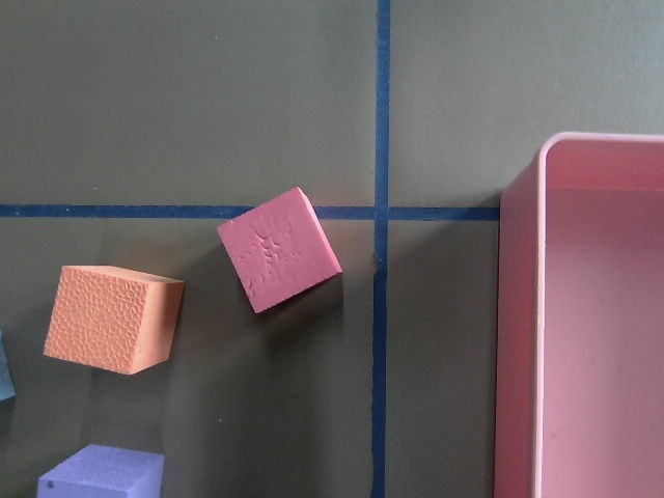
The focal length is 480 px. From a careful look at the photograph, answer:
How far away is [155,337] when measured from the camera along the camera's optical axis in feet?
1.090

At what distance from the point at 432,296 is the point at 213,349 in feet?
0.558

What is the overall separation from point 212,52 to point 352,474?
0.339m

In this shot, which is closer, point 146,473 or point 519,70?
point 146,473

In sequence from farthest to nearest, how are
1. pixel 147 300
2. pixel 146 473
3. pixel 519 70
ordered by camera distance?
1. pixel 519 70
2. pixel 146 473
3. pixel 147 300

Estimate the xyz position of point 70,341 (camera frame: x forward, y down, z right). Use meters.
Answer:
(0.309, 0.061, -0.170)

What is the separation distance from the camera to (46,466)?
1.211 feet

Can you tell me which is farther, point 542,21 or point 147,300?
point 542,21

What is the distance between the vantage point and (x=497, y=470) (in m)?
0.338

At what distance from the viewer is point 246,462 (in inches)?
14.15

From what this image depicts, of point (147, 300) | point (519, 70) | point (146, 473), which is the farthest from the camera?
point (519, 70)

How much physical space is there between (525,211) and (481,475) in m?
0.199

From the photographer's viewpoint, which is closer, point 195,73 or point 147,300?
point 147,300

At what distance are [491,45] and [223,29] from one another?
0.677ft

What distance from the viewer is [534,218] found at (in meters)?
0.261

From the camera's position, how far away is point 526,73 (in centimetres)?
35.9

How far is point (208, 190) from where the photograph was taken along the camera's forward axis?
14.60 inches

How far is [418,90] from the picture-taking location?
14.32 inches

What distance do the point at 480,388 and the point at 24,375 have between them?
35.0 centimetres

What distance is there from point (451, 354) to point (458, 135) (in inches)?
6.43

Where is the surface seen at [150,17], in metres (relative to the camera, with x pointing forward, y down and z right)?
(0.380, -0.183, -0.144)

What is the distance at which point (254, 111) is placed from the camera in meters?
0.371

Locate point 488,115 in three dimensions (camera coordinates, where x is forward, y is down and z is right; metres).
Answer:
(0.360, -0.099, 0.116)
